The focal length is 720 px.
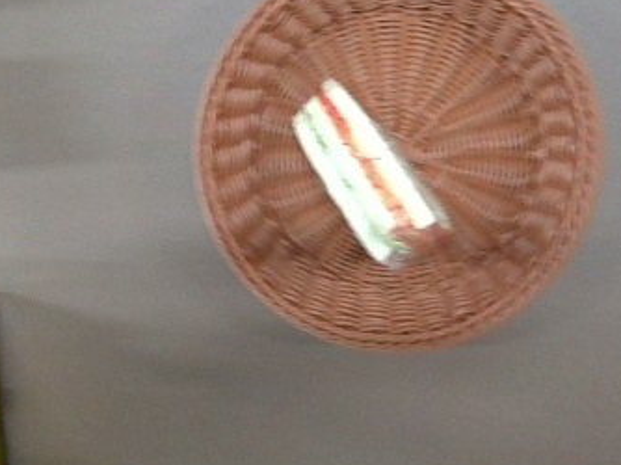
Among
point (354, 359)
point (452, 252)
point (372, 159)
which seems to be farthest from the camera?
point (354, 359)

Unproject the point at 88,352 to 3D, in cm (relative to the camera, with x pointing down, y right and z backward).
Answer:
(10.6, -19.5, -63.9)

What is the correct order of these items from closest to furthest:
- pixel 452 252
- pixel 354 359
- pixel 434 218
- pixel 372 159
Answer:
1. pixel 434 218
2. pixel 372 159
3. pixel 452 252
4. pixel 354 359

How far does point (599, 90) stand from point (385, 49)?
16.9cm

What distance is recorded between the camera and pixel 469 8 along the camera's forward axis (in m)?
0.523

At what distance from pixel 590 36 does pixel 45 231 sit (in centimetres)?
46.8

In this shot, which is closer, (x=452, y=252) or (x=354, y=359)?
(x=452, y=252)

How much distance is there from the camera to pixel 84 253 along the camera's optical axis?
0.621m

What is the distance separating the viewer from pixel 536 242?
1.788ft

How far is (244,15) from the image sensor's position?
22.34 inches

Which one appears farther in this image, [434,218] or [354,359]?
[354,359]

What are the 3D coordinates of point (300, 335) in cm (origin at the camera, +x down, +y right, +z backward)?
(8.9, -0.8, -61.7)

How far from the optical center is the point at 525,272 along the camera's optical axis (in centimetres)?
54.0

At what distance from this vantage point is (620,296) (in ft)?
1.914

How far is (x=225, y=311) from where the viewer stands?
619mm

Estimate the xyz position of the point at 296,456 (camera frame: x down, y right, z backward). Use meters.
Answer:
(0.201, -0.012, -0.640)

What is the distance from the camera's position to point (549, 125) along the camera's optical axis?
0.536m

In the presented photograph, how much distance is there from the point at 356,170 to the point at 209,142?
115 mm

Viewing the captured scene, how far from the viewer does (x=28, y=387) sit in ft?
2.135

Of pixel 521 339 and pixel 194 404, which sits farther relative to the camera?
pixel 194 404

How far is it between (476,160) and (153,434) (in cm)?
37.1

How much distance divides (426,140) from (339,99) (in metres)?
0.079

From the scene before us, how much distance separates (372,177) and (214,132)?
12.9cm
